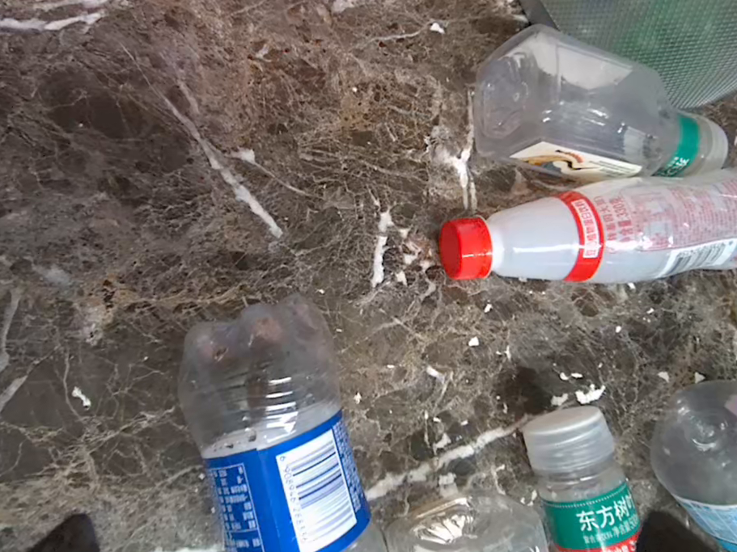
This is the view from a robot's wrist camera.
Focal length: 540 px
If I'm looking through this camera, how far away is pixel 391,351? About 28.3cm from the camera.
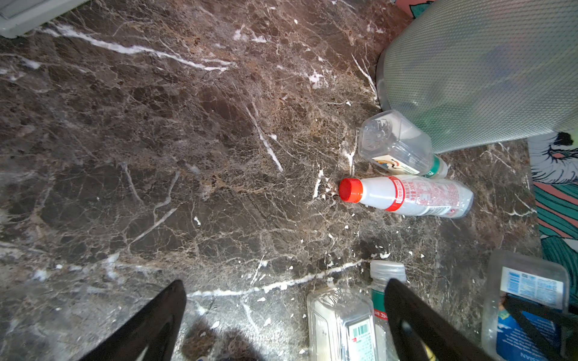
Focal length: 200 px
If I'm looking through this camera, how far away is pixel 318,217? About 26.4cm from the camera.
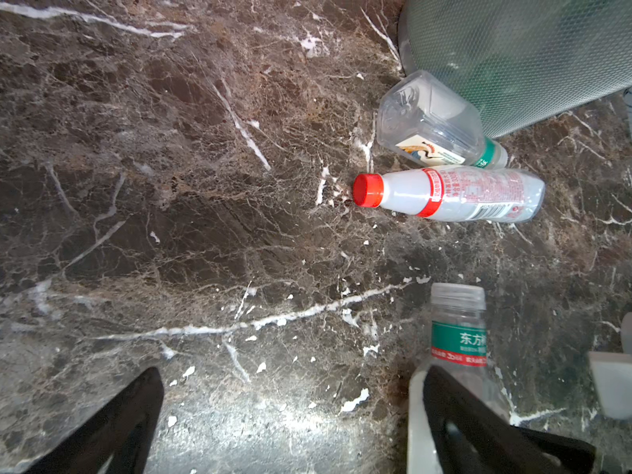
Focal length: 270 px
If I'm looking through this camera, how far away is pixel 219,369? About 19.9cm from the camera.
